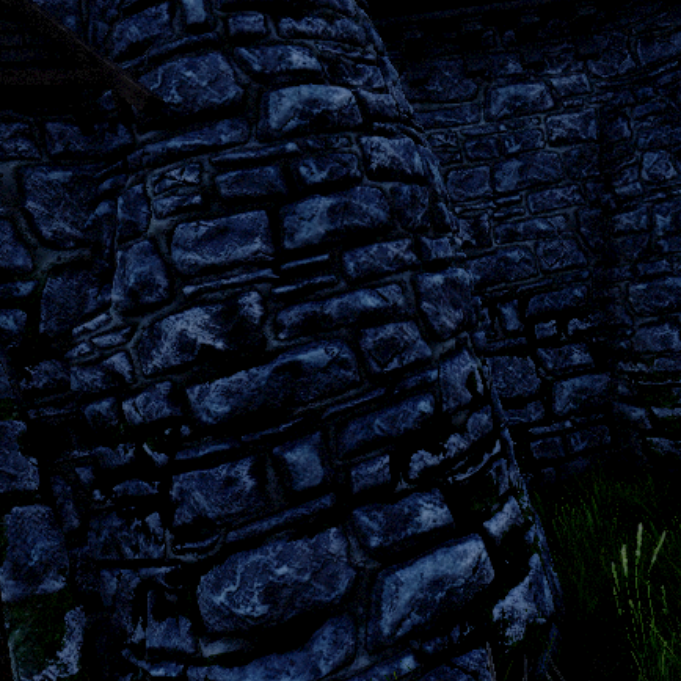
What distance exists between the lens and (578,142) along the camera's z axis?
7958 mm

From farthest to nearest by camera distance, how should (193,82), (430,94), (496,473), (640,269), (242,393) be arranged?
(430,94) > (640,269) > (496,473) > (193,82) > (242,393)

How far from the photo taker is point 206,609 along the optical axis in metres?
4.09

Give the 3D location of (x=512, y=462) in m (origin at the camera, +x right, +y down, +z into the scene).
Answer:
(1.69, 1.15, 4.99)

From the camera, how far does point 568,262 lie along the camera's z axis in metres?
8.05

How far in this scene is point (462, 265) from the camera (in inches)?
203

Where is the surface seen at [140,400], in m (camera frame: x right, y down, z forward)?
(-1.59, 0.45, 4.23)

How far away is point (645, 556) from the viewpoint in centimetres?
469

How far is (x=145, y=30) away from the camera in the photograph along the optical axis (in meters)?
4.41

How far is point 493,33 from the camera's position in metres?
7.83

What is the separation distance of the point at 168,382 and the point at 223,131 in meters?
2.13

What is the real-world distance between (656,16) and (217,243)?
8.58 metres

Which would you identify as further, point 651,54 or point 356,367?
point 651,54

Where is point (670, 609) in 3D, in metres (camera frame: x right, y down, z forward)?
(2.95, 2.35, 4.64)

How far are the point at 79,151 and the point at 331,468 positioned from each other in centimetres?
365

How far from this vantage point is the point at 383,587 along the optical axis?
4167 millimetres

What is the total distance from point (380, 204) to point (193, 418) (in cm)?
235

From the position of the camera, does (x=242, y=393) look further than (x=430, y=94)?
No

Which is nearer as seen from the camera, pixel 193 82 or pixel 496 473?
pixel 193 82

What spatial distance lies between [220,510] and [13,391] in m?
2.05

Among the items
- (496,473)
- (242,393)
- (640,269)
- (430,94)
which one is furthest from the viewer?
(430,94)

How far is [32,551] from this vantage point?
14.3 ft

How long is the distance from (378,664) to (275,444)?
5.78ft
